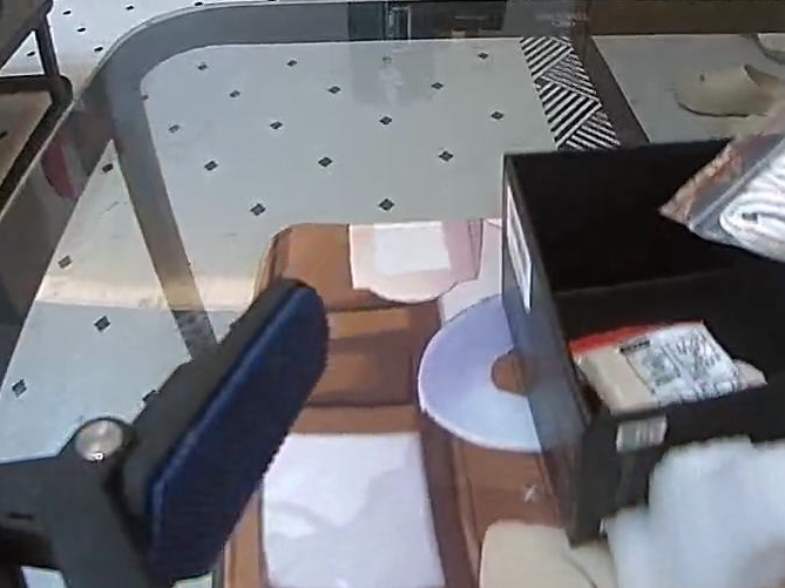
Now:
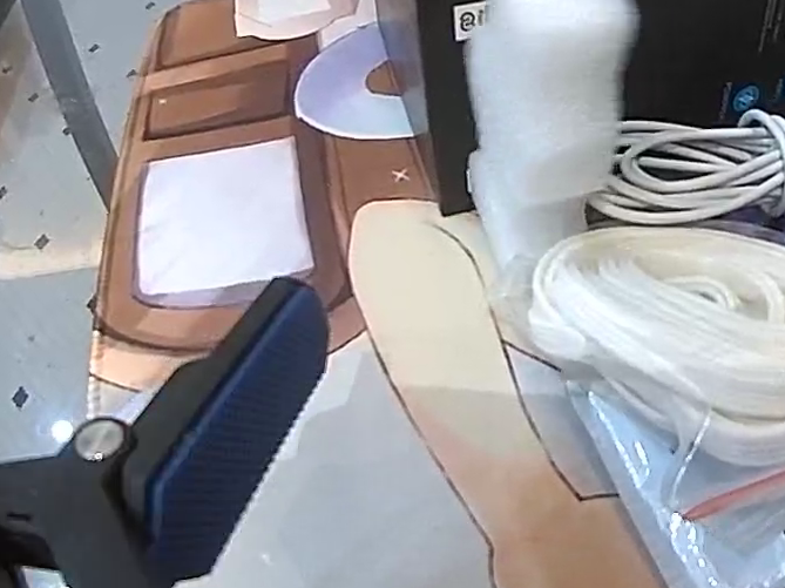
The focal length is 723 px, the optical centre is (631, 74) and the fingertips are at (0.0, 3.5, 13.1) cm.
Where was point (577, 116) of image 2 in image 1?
[770, 576]
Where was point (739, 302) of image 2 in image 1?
out of view
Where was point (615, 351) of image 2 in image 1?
out of view
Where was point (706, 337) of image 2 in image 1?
out of view
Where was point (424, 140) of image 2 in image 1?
[555, 462]
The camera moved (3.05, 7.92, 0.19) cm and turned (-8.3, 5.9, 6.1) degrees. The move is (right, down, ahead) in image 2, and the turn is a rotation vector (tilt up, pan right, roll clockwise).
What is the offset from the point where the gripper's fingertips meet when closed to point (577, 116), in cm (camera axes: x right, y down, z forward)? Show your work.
In image 1: (770, 576)
Lens distortion: too large to triangulate
Estimated depth ≈ 14.3 cm
Right of the camera = (x - centre x) · depth / focal length = (577 - 631) · 14.3 / 723 = -1.1 cm
Down from the camera = (y - centre y) · depth / focal length = (116 - 74) · 14.3 / 723 = 0.8 cm
From the fingertips = (right, down, depth) - fingertips = (-1.1, 0.8, 14.3) - (0.0, 3.5, 13.1) = (-1.1, -2.7, 1.2) cm
Between the fingers? no
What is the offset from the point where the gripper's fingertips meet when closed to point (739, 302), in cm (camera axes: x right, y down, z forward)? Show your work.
In image 1: out of view, so can't triangulate
Estimated depth ≈ 14.4 cm
Right of the camera ≈ 2.3 cm
Down from the camera ≈ 4.7 cm
From the fingertips = (right, down, depth) - fingertips = (2.3, 4.7, 14.4) - (0.0, 3.5, 13.1) = (2.3, 1.2, 1.3) cm
Between the fingers? maybe
